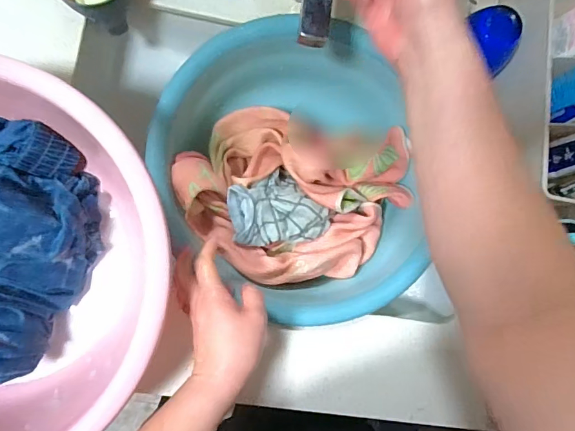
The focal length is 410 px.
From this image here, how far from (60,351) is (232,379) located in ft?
0.745

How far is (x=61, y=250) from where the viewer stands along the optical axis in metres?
0.416

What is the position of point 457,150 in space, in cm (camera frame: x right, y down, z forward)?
(11.8, -4.5, 28.7)

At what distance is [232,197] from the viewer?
501mm

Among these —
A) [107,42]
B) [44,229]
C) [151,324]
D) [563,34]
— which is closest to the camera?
[151,324]

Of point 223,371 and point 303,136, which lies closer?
point 223,371

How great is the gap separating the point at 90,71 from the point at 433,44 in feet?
1.338

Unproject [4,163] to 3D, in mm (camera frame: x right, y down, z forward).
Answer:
(-286, -53, 417)

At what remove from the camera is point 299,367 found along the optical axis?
1.617ft

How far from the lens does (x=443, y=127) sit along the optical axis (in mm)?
290

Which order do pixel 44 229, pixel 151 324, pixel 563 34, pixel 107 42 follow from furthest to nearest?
pixel 107 42 > pixel 563 34 > pixel 44 229 > pixel 151 324

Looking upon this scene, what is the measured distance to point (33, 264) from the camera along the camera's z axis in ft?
1.357

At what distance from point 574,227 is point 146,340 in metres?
0.452

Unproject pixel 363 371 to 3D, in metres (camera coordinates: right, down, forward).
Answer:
(0.094, 0.191, 0.507)

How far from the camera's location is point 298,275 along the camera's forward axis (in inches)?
20.48

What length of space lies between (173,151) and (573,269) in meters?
0.413

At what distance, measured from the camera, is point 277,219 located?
0.533 metres

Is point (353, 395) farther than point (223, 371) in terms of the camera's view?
Yes

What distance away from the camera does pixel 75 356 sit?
465 mm

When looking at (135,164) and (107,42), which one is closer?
(135,164)

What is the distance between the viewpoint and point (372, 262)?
0.559m

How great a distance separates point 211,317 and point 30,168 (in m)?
0.246

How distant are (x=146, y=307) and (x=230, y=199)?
0.180 meters
